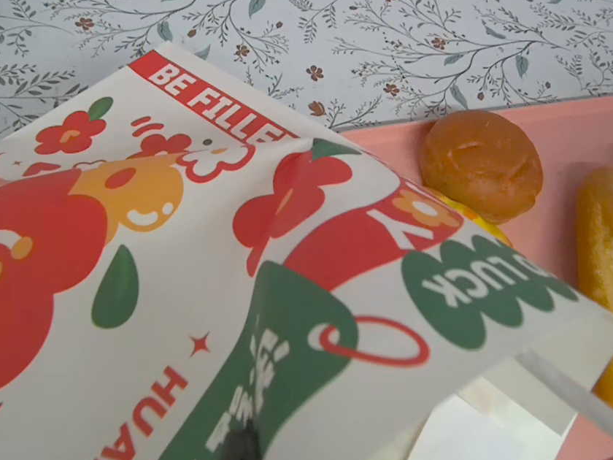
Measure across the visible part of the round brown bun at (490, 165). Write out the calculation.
Physical span ≈ 9.4 cm
Edges: (429, 131), (538, 192)
Span in the image = √((538 - 429)² + (192 - 131)²) = 125 px
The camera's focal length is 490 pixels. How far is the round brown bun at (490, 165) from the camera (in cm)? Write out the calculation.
Distance from the camera = focal length · physical span / span in the image = 490 · 9.4 / 125 = 36.8 cm
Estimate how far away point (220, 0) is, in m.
0.486
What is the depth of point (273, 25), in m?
0.480
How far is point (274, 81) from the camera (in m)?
0.446
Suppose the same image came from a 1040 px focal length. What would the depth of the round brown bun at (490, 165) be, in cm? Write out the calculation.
Distance from the camera = focal length · physical span / span in the image = 1040 · 9.4 / 125 = 78.2 cm
